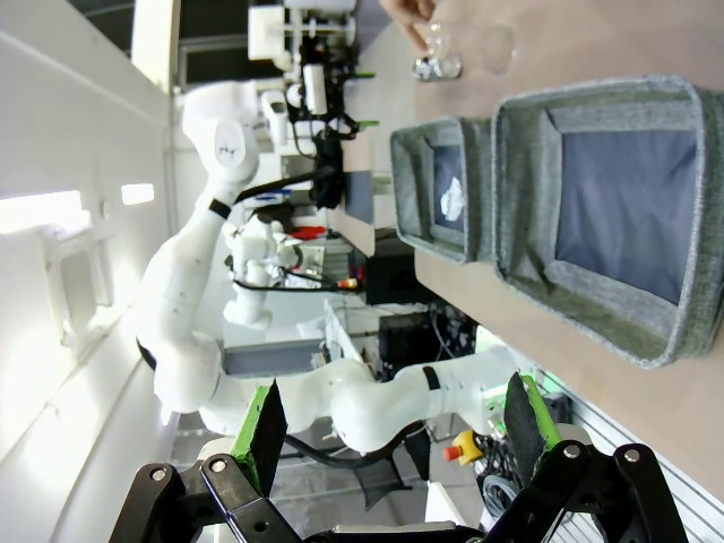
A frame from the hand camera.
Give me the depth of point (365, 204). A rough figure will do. 190 centimetres or so.
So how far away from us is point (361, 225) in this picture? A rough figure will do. Depth: 201 centimetres.
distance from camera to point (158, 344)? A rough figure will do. Around 59 centimetres.
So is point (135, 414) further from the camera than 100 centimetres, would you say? yes
